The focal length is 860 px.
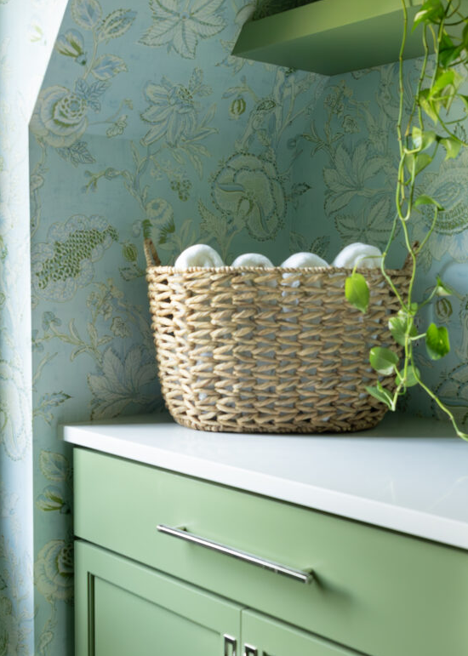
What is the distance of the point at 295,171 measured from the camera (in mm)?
1840

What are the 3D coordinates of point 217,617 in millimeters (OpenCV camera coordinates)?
(-24, 417, 1238)

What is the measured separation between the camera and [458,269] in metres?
1.53

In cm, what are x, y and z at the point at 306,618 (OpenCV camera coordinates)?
(9, 37, 109)

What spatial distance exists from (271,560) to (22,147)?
849 millimetres

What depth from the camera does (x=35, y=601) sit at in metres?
1.56

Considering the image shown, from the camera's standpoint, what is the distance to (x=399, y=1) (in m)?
1.29

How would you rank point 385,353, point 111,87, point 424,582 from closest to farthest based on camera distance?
point 424,582
point 385,353
point 111,87

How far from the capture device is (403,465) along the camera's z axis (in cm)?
117

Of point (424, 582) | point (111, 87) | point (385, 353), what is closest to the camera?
point (424, 582)

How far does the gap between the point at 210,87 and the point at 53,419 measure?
0.69 meters

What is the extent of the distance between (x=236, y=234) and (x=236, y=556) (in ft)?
2.64

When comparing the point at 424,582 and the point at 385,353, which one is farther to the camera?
the point at 385,353

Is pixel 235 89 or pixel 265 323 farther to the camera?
pixel 235 89

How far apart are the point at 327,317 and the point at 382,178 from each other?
1.37 feet

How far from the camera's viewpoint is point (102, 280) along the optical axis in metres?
1.62

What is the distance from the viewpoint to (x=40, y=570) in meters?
1.57

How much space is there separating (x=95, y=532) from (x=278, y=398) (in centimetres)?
41

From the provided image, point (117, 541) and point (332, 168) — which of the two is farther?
point (332, 168)

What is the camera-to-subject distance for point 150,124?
5.36 feet

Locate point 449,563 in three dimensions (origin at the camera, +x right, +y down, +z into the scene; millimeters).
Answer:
(232, 253, 916)

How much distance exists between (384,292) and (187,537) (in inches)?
19.5

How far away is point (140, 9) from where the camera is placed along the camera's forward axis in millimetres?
1456
